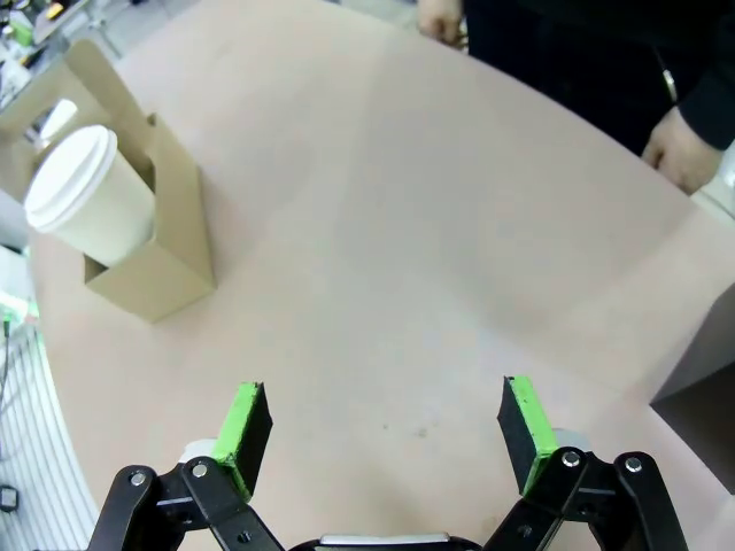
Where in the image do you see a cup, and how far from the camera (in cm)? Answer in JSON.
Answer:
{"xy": [80, 191], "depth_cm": 23.7}

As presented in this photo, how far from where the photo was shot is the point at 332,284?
33.8 centimetres

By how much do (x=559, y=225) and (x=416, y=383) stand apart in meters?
0.171

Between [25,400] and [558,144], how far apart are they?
0.887 m

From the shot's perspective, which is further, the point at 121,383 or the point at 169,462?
the point at 121,383

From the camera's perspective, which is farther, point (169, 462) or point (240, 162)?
point (240, 162)

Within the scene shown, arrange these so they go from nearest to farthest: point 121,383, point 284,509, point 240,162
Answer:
point 284,509, point 121,383, point 240,162

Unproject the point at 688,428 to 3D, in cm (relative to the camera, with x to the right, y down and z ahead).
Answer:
(21.3, 9.5, 20.7)

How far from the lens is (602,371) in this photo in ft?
0.852

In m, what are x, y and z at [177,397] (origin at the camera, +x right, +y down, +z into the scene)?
(-0.165, 0.097, 0.328)

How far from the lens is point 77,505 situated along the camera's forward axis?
0.443 m

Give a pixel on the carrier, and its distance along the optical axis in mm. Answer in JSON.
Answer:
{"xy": [149, 271], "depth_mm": 310}

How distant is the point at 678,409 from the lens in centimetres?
20.7

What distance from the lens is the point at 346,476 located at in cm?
27.2

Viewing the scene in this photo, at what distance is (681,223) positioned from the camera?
286 millimetres

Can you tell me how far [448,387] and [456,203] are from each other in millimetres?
154

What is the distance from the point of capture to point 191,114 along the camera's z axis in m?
0.500

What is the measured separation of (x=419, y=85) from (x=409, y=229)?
18.7 centimetres

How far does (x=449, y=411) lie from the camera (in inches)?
10.86
